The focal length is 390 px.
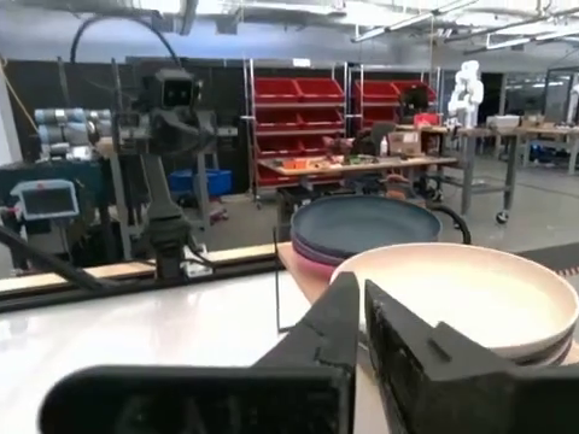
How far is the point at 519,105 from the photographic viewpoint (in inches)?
216.68

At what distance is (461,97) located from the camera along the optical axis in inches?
134.05

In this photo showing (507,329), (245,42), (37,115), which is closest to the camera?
(507,329)

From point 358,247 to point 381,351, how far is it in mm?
432

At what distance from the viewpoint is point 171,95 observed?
573 millimetres

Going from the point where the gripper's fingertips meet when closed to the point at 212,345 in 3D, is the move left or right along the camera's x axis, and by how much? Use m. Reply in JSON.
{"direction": "left", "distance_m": 0.134}

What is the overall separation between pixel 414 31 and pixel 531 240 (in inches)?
136.94

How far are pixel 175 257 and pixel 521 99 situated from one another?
20.419 feet

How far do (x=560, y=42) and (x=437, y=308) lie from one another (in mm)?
6897

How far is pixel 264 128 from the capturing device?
4282mm

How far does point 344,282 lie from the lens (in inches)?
3.74

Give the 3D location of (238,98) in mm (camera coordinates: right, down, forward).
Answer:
(-581, -1365, 4526)

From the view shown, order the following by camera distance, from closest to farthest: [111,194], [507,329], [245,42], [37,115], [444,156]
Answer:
[507,329] → [37,115] → [111,194] → [444,156] → [245,42]

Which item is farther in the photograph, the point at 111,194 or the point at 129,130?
the point at 111,194

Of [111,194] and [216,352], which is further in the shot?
[111,194]

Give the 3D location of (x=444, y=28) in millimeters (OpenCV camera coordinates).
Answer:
(2154, -2621, 5243)

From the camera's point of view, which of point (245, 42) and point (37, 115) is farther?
point (245, 42)

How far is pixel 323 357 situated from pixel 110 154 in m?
2.93

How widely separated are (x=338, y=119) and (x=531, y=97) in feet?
10.63

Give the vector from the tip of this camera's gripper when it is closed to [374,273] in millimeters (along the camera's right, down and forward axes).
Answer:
(67, 37, 277)

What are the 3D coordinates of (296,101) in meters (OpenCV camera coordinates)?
(0.081, -1.285, 4.356)

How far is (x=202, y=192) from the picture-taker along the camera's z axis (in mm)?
2934

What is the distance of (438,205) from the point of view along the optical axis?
3341mm

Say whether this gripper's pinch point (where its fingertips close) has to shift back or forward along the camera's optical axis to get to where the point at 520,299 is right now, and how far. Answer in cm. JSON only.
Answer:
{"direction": "forward", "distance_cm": 21.4}

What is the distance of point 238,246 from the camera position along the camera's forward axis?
3.32m

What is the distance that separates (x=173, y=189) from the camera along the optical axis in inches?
152.30

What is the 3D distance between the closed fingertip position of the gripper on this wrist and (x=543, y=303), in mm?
276
